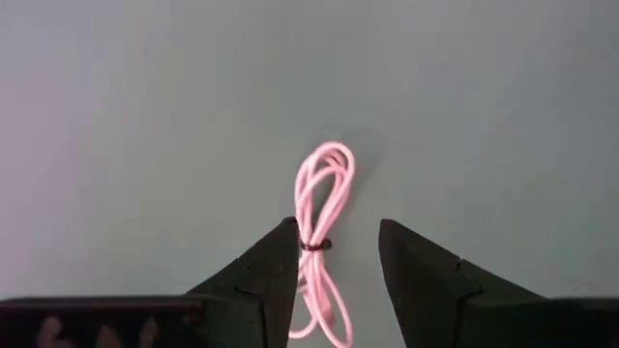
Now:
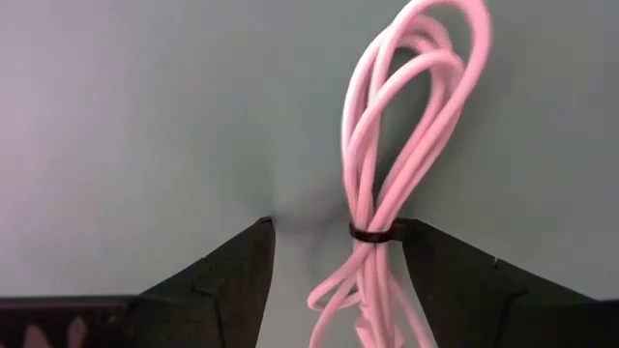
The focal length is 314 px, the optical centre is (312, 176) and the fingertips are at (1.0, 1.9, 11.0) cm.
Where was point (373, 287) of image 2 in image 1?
[316, 277]
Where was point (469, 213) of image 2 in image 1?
[365, 236]
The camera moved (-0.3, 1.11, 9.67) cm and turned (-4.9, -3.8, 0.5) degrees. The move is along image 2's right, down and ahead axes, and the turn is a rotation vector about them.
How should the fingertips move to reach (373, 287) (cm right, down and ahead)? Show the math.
In image 1: (316, 277)
Lens distortion: small
Without the rotation = (316, 277) rotated by (4.9, 3.8, -0.5) degrees = (337, 248)
Disparity in y = 248 - 287 = -39 px
Pixels from centre = 248 - 176 = 72 px
Depth = (focal length · move down - pixels from centre · move ahead) / disparity = (314 · 1.11 - 72 · 9.67) / (-39) = (348.54 - 696.24) / (-39) = -347.7 / (-39) = 8.9 cm
Right of the camera = (x - centre x) · depth / focal length = (373 - 312) · 8.9 / 314 = 1.7 cm
Down from the camera = (y - centre y) · depth / focal length = (287 - 176) · 8.9 / 314 = 3.1 cm
From the fingertips = (right, down, depth) - fingertips = (1.7, 3.1, 8.9) - (1.0, 1.9, 11.0) = (0.7, 1.2, -2.1) cm
Would the fingertips close on that exact spot? yes
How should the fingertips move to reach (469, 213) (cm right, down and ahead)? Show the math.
In image 1: (365, 236)
Lens distortion: small
Without the rotation = (365, 236) rotated by (4.9, 3.8, -0.5) degrees = (386, 209)
Disparity in x = 386 - 469 = -83 px
Pixels from centre = 386 - 312 = 74 px
Depth = (focal length · move right - pixels from centre · move ahead) / disparity = (314 · (-0.3) - 74 · 9.67) / (-83) = (-94.2 - 715.58) / (-83) = -809.78 / (-83) = 9.8 cm
Right of the camera = (x - centre x) · depth / focal length = (469 - 312) · 9.8 / 314 = 4.9 cm
Down from the camera = (y - centre y) · depth / focal length = (213 - 176) · 9.8 / 314 = 1.2 cm
From the fingertips = (right, down, depth) - fingertips = (4.9, 1.2, 9.8) - (1.0, 1.9, 11.0) = (3.9, -0.7, -1.2) cm
Would the fingertips close on that exact spot? maybe
